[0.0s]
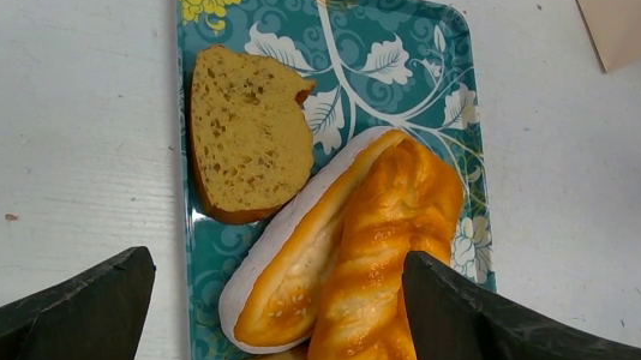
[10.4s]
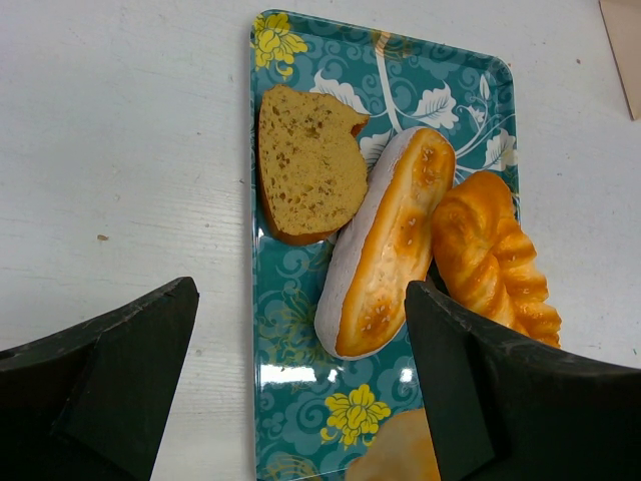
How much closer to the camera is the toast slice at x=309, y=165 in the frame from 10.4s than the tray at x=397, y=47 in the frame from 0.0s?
4.4 inches
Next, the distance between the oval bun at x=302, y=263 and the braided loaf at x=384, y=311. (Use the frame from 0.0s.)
2.3 inches
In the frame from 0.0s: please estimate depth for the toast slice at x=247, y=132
12.5 inches
